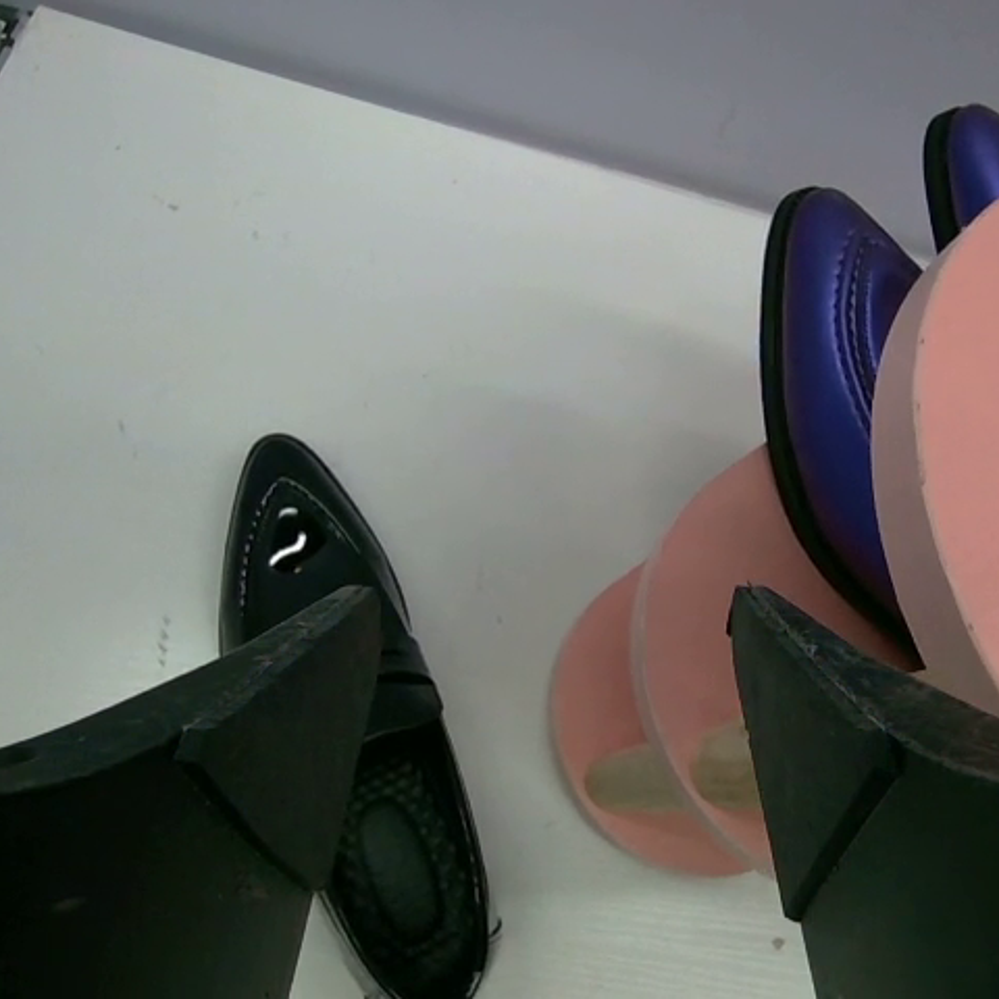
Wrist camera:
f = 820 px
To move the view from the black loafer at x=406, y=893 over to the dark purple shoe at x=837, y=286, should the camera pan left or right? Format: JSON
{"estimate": "right"}
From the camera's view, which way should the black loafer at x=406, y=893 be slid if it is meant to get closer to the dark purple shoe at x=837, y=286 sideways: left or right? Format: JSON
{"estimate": "right"}
